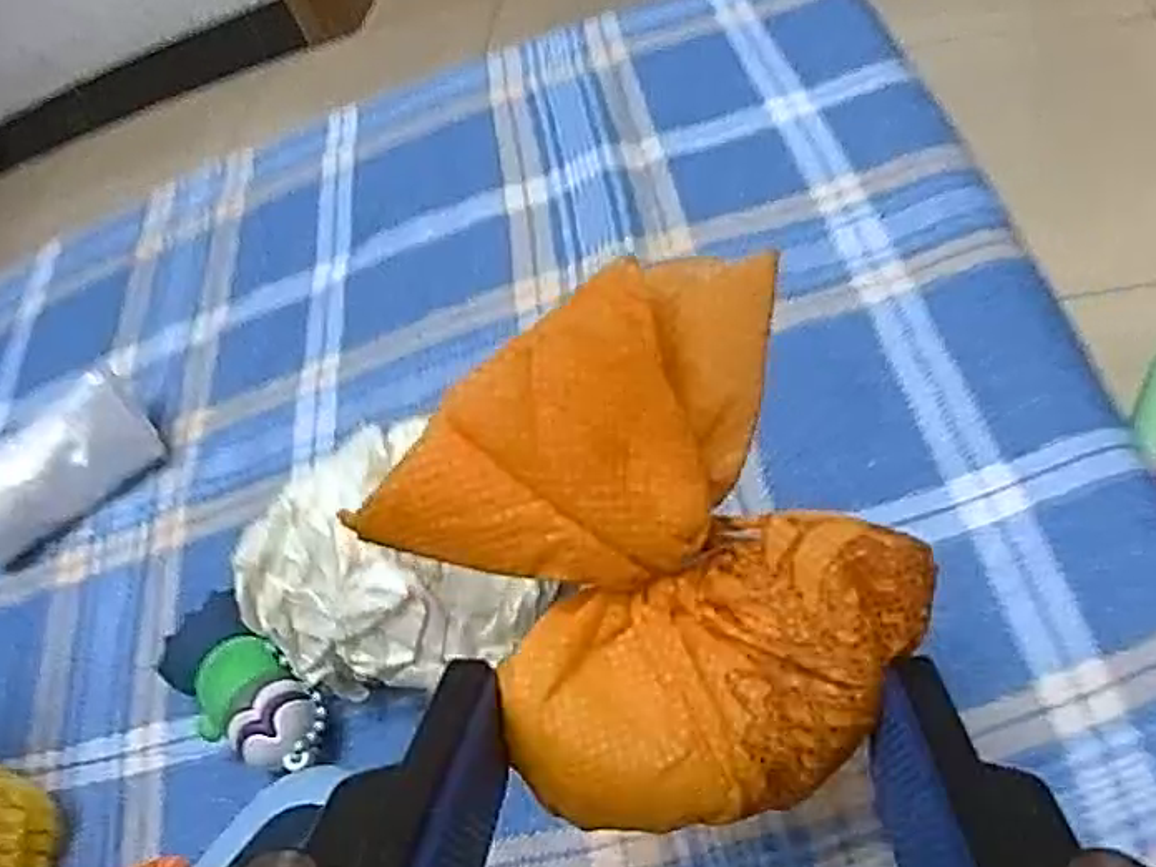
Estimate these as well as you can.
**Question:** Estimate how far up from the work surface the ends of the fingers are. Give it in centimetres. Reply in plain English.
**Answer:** The drop is 5.4 cm.

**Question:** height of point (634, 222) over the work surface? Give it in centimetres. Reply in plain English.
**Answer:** It's 0.0 cm up.

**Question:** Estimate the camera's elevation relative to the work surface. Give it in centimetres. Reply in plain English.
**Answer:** It's 17.4 cm up.

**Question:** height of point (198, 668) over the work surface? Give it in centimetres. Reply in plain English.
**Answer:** It's 1.7 cm up.

